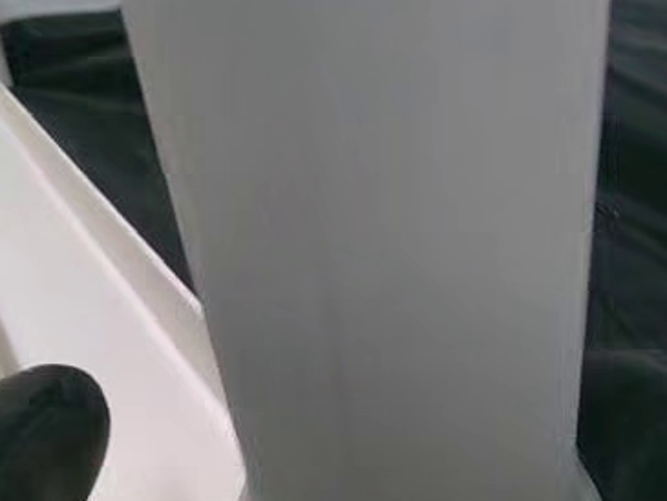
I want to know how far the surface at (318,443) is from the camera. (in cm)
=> 6.3 cm
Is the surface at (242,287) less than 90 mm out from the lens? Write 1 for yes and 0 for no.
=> 1
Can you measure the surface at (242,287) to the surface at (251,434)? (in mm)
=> 17 mm
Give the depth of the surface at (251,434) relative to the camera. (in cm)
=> 7.0 cm
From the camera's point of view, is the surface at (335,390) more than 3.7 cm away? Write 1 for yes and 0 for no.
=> 1
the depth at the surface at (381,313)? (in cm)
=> 5.7 cm
